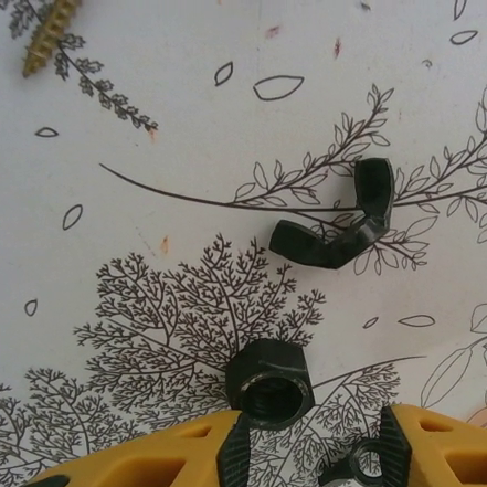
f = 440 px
Can you see if the black hex nut near (270, 383) is left of the fingertips? (yes/no) yes
Left/right offset of the brass screw near (48, 35) with respect to the end effector, in inches? 1.6 in left, more or less.
the black wing nut near (351, 240) relative to the jaws, all three axes please
Use inches. The black wing nut near (351, 240) is 0.2 in right, 1.7 in up and 0.1 in forward.
What is the forward (approach-axis) distance from the jaw tips to the black hex nut near (270, 383), in inches? Around 0.3 in forward.
How much higher or lower than the tool line is the brass screw near (48, 35), as seen by the wrist camera, in inches? Approximately 3.0 in up.
